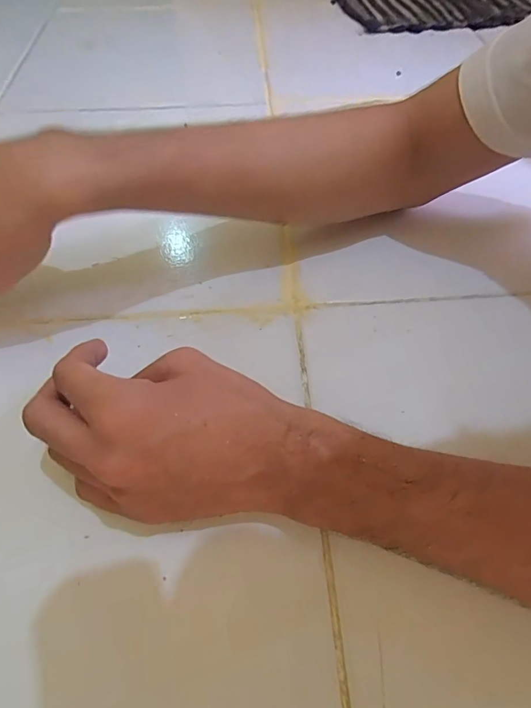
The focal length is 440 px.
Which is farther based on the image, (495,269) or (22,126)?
(22,126)

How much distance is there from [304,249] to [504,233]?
6.86 inches

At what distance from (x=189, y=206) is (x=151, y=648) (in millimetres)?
253

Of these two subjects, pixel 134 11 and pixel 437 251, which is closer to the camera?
pixel 437 251

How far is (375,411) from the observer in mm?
268

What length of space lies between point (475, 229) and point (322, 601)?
1.019ft

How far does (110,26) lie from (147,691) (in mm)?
748

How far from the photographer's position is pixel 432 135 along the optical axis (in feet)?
0.985

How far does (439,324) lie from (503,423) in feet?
0.264

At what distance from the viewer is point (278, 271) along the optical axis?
340 millimetres

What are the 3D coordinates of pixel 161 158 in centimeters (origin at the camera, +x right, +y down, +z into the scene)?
(-5.8, -11.1, 25.3)

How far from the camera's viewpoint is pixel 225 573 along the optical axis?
0.260 metres

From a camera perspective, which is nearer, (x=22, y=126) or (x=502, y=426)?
(x=502, y=426)

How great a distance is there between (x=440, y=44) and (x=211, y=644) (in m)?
0.736

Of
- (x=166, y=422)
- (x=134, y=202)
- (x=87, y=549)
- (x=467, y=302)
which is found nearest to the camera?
(x=166, y=422)

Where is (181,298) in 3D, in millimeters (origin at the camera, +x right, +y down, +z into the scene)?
(-60, -41, 326)

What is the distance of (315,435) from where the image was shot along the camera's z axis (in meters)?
0.203

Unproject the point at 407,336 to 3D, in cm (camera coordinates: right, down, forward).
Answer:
(10.1, -1.2, 30.1)

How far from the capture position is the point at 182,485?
200 mm

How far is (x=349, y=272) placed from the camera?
1.112 feet

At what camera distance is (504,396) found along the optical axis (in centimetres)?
27.4

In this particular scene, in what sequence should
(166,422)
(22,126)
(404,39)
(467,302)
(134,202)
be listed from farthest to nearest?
(404,39), (22,126), (467,302), (134,202), (166,422)

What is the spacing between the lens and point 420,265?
34.1 centimetres
